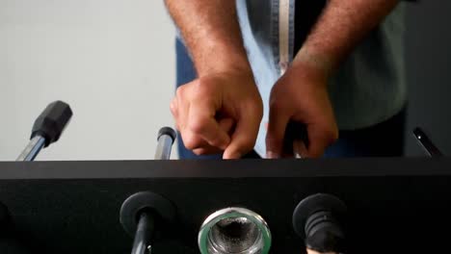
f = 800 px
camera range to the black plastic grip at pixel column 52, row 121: 1014 millimeters.
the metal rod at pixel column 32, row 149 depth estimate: 955 millimeters.
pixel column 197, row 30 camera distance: 1102 millimeters.
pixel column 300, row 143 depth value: 992 millimeters.
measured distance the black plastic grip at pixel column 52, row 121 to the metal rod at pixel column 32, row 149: 69 millimeters.
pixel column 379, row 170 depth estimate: 766 millimeters.
